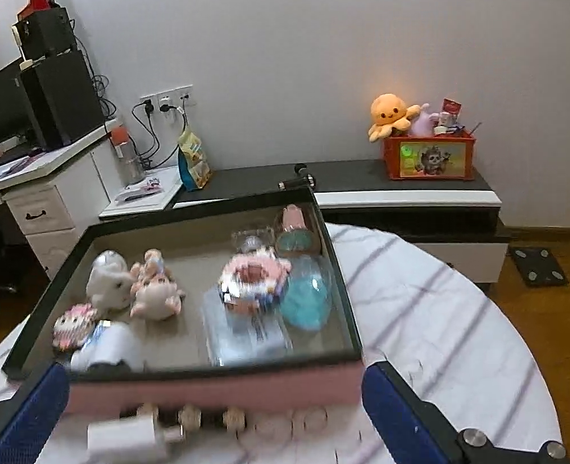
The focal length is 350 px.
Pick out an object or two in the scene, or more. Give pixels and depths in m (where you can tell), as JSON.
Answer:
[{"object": "teal dome", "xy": [308, 299], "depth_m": 0.283}, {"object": "clear packet", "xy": [249, 330]}, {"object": "pink brick doughnut", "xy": [253, 282], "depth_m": 0.258}]

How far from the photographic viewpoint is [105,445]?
0.562ft

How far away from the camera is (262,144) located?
1.42 metres

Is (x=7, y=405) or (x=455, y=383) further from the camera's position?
(x=455, y=383)

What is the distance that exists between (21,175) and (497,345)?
4.415 ft

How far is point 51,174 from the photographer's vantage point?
1.02m

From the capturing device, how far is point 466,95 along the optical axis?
3.923ft

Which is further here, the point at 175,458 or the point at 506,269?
the point at 506,269

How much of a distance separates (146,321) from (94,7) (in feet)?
4.81

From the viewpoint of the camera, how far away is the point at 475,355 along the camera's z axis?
0.24 m

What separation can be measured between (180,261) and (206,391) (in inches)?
8.32

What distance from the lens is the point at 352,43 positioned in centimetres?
116.3

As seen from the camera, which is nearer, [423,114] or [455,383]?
[455,383]

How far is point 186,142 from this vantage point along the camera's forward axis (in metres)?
1.30

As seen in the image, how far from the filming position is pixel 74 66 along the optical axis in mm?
1122

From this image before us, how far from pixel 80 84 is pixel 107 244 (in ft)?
3.78

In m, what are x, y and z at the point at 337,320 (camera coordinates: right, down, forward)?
(0.043, 0.068, 0.271)

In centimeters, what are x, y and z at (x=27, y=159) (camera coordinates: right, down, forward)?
(-103.8, -33.1, 114.7)
